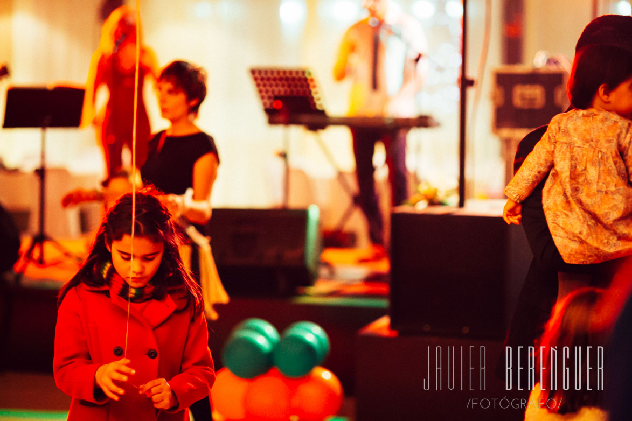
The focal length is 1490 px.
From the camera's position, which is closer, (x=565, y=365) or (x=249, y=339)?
(x=565, y=365)

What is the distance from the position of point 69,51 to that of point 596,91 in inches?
511

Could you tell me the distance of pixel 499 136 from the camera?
11.6 meters

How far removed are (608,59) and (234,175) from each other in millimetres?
12367

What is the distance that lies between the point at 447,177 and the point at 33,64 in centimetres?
455

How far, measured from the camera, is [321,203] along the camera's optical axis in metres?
14.1

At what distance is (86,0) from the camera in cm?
1591

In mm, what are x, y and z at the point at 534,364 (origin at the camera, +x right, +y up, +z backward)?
(558, -393, -3808)

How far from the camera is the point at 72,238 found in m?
12.6

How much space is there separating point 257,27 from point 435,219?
9911mm

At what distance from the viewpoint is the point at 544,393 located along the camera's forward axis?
3.54m

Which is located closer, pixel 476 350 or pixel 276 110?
pixel 476 350

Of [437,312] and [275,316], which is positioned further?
[275,316]

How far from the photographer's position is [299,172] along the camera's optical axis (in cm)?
1370

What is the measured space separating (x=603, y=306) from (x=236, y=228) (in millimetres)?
4558

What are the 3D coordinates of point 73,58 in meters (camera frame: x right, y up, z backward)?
(-2.61, 1.63, -16.04)

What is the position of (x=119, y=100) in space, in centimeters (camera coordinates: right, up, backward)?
(-125, 70, -950)

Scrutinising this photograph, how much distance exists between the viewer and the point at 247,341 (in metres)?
6.44

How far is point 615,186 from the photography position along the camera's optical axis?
3429mm

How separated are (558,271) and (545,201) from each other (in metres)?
0.21

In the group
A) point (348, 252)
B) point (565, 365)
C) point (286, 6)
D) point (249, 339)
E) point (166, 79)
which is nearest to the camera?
point (565, 365)

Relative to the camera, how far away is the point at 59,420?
6.82 meters

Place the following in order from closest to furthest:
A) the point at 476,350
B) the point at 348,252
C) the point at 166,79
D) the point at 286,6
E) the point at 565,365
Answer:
the point at 565,365 → the point at 166,79 → the point at 476,350 → the point at 348,252 → the point at 286,6
